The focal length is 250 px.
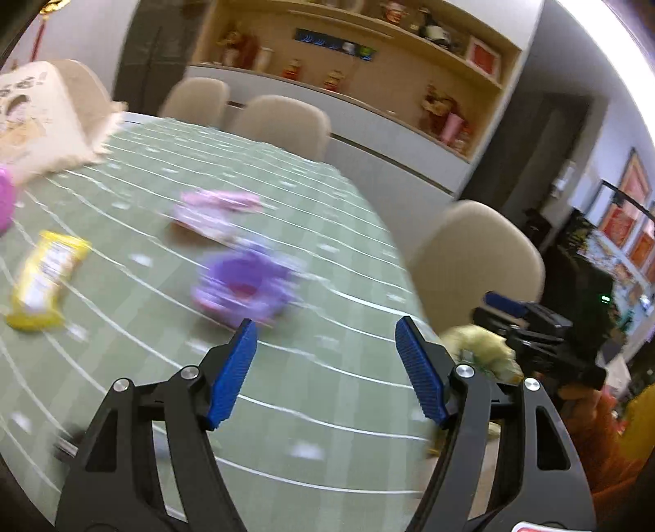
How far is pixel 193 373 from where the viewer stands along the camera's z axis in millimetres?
71

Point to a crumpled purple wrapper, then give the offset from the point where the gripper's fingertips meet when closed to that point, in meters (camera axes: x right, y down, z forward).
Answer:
(246, 287), offset (-0.059, -0.016, 0.052)

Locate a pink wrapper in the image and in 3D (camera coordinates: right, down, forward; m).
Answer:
[217,213], at (-0.131, -0.058, 0.283)

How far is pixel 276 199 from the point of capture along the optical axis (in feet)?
1.239

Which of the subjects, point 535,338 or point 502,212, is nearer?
point 535,338

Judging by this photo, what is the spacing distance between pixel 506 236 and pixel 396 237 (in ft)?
2.637

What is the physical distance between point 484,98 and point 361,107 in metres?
0.761

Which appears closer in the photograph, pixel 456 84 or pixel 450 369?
pixel 450 369

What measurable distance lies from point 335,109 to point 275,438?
49.07 inches

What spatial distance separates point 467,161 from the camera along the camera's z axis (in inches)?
41.16

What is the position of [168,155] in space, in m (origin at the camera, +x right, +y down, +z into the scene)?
(-0.291, -0.196, 0.369)

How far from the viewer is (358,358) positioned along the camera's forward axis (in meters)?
0.208

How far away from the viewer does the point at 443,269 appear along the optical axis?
58.7cm

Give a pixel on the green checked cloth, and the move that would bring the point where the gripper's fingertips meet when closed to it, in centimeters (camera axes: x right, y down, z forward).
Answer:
(311,409), offset (-0.9, 7.1, 2.7)

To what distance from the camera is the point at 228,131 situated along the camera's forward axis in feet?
3.014

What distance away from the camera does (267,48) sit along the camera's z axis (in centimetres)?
107.1

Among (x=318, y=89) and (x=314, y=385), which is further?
(x=318, y=89)

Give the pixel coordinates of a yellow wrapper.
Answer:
[45, 282]

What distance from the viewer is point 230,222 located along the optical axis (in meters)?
0.291

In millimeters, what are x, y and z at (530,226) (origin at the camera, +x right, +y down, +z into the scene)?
(1676, -289, 1535)

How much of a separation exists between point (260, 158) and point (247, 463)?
52.0cm
